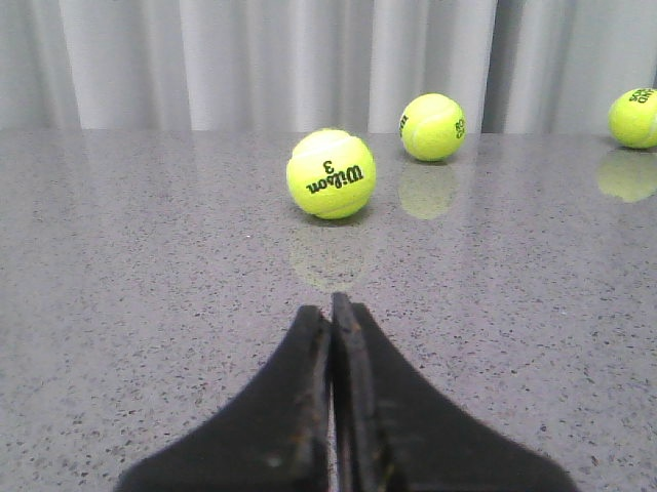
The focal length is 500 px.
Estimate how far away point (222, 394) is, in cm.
21.3
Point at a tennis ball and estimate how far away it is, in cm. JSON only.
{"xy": [432, 122], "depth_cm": 46.4}
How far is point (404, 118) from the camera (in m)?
0.485
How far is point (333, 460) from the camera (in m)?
0.166
